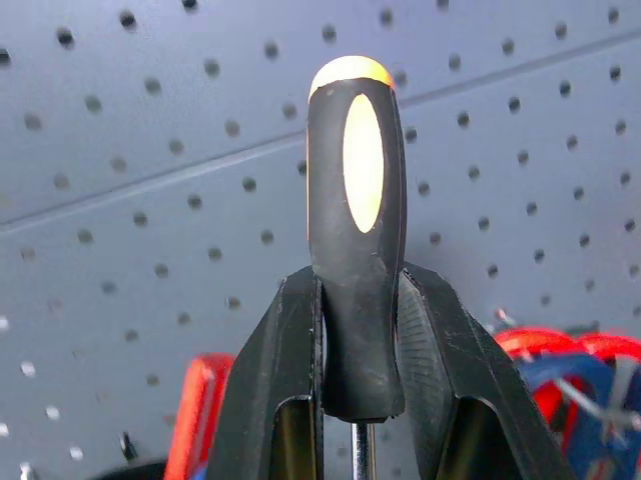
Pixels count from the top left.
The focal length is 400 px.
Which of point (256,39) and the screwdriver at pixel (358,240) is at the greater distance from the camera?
Point (256,39).
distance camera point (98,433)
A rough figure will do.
211 mm.
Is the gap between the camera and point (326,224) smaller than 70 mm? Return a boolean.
False
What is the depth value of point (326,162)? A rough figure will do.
93 mm.
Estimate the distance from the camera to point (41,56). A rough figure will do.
166 mm.
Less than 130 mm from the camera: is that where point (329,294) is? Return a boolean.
True
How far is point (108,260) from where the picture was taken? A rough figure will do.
189 mm.
